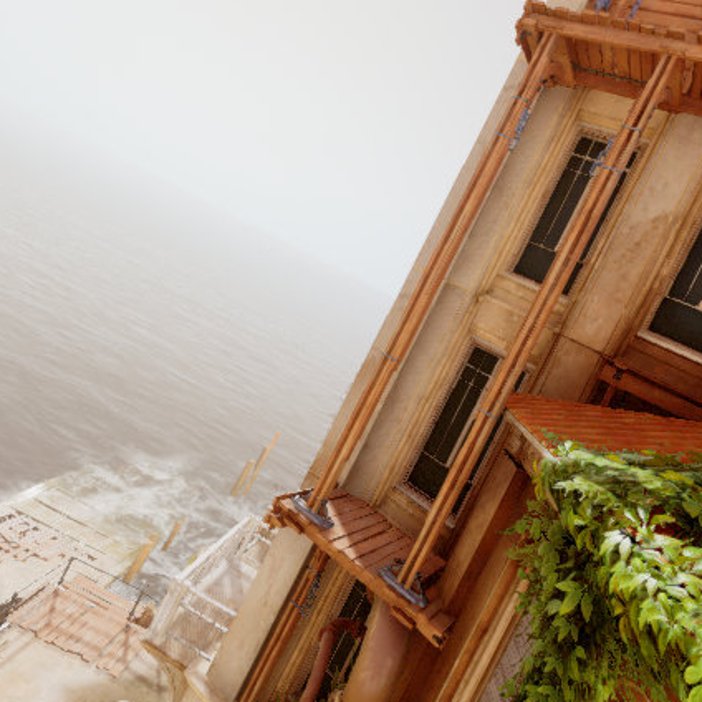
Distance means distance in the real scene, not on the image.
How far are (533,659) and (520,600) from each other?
102cm

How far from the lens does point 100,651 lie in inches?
612

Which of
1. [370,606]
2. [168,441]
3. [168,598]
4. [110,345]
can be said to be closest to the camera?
[370,606]

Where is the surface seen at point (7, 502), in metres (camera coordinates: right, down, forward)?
(-16.57, 7.22, 29.31)

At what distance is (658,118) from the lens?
7.16m

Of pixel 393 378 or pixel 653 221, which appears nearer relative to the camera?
pixel 653 221

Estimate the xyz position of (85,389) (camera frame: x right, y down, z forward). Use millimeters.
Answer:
(-21576, 2894, 47691)

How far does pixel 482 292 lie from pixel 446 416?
6.96 feet

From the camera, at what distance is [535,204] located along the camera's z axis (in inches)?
318

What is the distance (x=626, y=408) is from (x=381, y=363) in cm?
348

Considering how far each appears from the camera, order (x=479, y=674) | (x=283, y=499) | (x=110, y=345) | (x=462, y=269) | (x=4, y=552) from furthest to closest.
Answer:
(x=110, y=345), (x=4, y=552), (x=462, y=269), (x=283, y=499), (x=479, y=674)

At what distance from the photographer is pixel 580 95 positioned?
7.76m

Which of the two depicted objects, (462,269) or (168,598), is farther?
(168,598)

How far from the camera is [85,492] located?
3310cm

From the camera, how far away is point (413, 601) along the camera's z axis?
6.57 m

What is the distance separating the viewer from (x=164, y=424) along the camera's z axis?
4812cm

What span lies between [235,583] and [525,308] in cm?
880

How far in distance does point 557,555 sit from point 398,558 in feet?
9.54

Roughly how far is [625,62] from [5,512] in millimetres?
31368

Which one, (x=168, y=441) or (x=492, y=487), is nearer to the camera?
(x=492, y=487)

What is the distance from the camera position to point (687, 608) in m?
2.41

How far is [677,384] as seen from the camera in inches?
265

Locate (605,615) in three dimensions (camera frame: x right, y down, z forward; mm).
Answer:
(1923, 1957, 3943)
